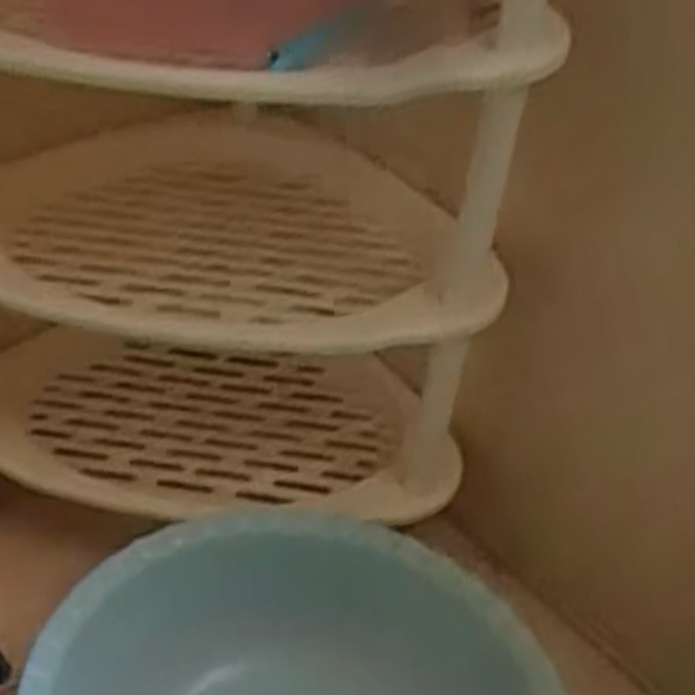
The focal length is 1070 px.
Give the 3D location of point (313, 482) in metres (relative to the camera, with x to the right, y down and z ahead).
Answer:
(-0.034, 0.126, 0.996)

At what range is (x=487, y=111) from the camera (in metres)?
0.719

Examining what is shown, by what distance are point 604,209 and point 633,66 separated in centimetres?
13.1

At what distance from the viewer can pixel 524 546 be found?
0.999 m

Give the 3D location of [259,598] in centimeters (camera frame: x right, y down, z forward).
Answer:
(-7.3, 20.6, 86.6)

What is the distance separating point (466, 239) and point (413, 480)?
0.246 meters

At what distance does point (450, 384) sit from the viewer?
900 mm

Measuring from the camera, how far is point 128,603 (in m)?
0.817

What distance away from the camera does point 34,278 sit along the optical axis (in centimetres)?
84.7

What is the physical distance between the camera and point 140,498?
0.934 m

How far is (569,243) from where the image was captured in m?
0.917

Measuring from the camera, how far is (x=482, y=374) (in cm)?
103.8

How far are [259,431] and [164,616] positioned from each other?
0.784ft

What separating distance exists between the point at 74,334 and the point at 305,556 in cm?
35.6

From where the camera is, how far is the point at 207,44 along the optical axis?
95.9 centimetres

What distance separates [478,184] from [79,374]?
1.559 feet

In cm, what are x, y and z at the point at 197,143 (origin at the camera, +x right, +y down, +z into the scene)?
(-14.2, -18.9, 100.0)
